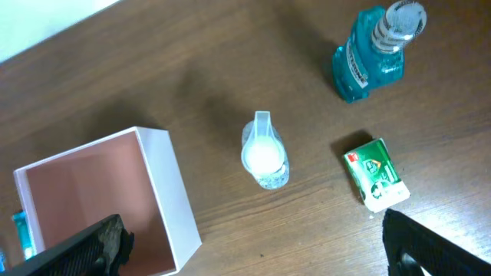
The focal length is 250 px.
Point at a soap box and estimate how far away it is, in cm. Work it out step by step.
Location: (384, 191)
Edge pixels: (362, 146), (390, 205)
Span in pixels = sqrt((390 - 362)**2 + (205 - 146)**2) = 65 px
Actual span ~ 8.6 cm
Distance from the camera = focal length * actual span / span in pixels = 250 * 8.6 / 65 = 33.1 cm
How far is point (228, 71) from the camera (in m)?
0.395
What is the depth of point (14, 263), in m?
0.440
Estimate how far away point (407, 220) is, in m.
0.081
